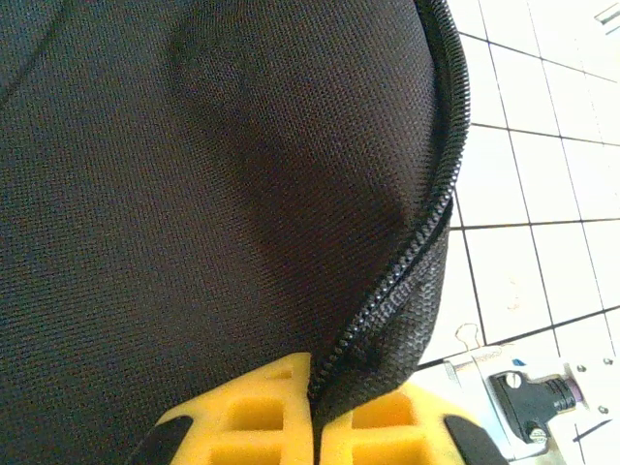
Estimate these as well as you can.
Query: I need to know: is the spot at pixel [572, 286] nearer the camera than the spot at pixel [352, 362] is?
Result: No
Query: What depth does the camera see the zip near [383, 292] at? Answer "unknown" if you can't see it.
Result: 7 cm
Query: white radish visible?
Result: No
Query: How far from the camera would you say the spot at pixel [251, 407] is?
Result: 7 cm
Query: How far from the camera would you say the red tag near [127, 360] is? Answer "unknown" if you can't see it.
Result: unknown
